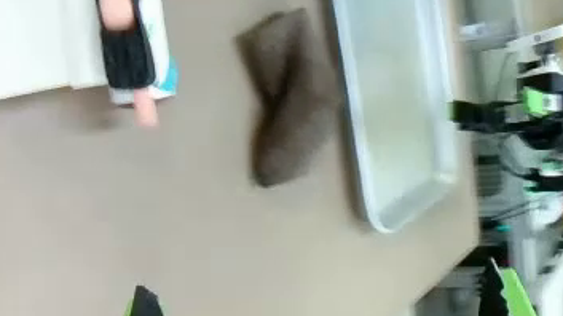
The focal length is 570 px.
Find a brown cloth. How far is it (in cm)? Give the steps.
Pixel: (289, 64)
Endpoints: (285, 13), (301, 175)
Span in pixels = √((301 - 285)² + (175 - 13)²) = 163 px
Actual span ≈ 16.0 cm
Depth = focal length × actual span / span in pixels = 570 × 16.0 / 163 = 56.0 cm
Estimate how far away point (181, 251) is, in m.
0.466
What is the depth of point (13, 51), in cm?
31.1
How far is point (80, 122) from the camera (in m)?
0.393
